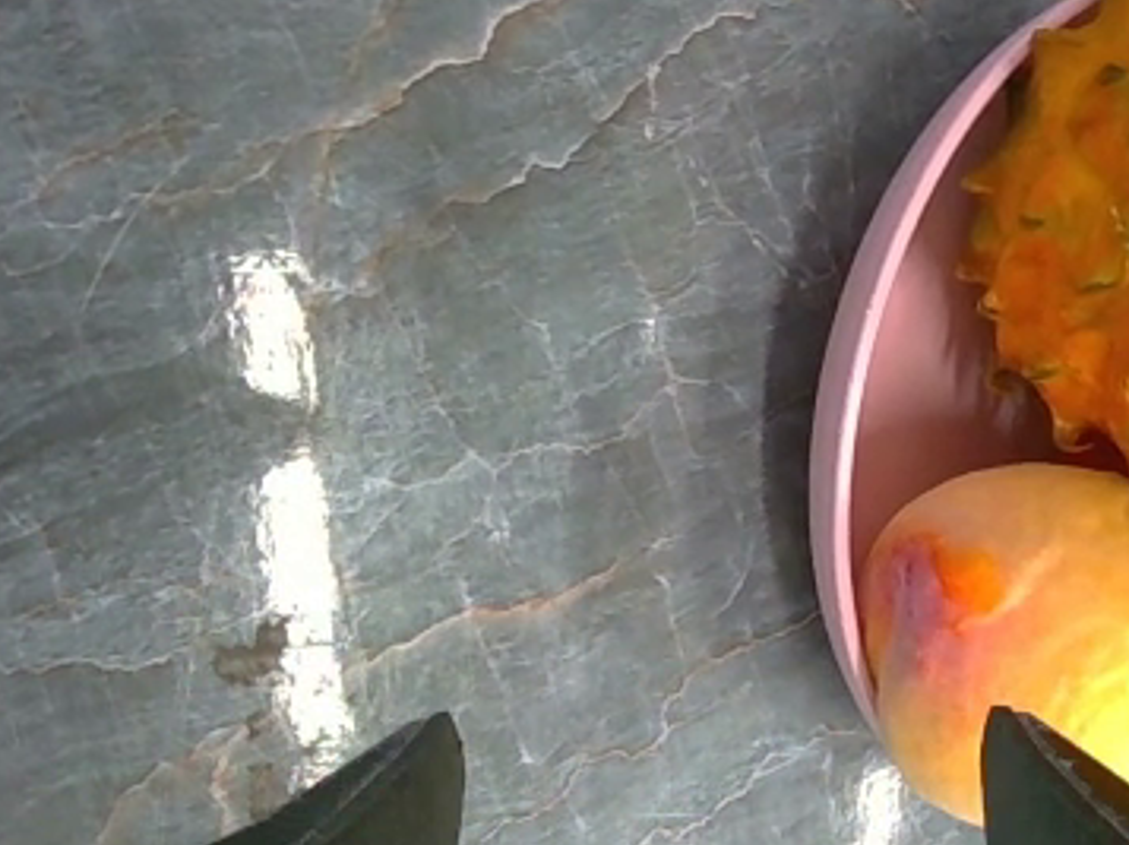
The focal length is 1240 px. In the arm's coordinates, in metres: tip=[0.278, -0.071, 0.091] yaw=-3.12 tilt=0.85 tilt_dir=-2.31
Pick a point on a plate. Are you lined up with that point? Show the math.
Plate: at (849, 431)
Where the gripper would land if lowered vertically: (414, 580)
Gap right in the image ≈ 0.074 m
Gap up in the image ≈ 0.021 m
Image right, in the arm's axes = (cos(yaw), sin(yaw)) = (cos(-3.12), sin(-3.12)) = (-1.000, -0.022)
Image up, in the arm's axes = (-sin(yaw), cos(yaw)) = (0.022, -1.000)
Move = gap right × image right + gap up × image up = 0.074 × (-1.000, -0.022) + 0.021 × (0.022, -1.000) = (-0.074, -0.023) m
Goal = tip + move = (0.278, -0.071) + (-0.074, -0.023) = (0.204, -0.094) m
Distance to move = √((-0.074)² + (-0.023)²) = 0.077 m
Lined up (within 0.02 m)? 0.077 ≥ 0.02, so no
